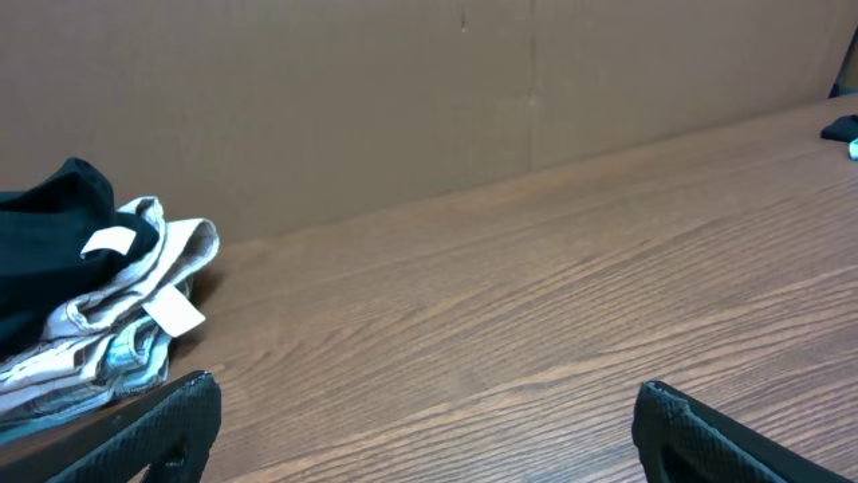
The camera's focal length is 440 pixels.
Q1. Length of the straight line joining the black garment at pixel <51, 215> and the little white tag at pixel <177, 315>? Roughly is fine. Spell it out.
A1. five inches

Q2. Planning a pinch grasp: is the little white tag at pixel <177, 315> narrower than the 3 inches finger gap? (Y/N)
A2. Y

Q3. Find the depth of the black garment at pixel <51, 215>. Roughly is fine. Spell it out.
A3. fourteen inches

